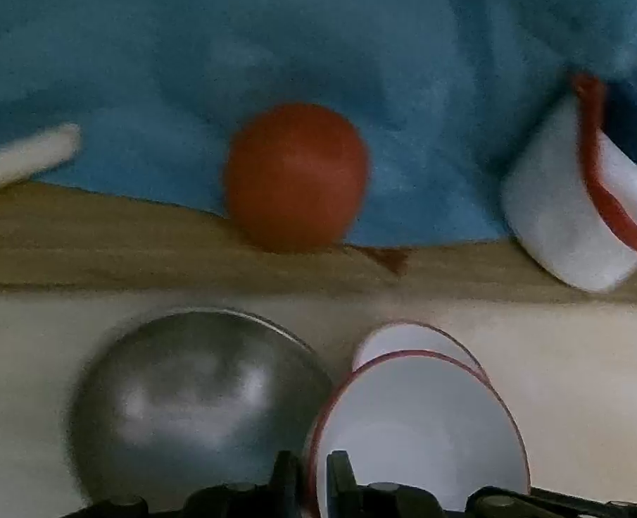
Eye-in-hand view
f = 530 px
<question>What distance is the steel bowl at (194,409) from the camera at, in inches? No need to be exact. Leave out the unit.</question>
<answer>9</answer>
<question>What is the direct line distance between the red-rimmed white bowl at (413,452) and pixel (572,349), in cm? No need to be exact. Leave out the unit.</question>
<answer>22</answer>
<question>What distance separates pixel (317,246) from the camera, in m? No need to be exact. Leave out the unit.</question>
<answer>0.25</answer>
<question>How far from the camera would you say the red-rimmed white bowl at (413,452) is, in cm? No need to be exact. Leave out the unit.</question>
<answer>16</answer>
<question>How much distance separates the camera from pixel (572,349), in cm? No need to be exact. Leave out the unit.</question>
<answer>33</answer>
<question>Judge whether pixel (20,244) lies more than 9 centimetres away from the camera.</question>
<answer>yep</answer>
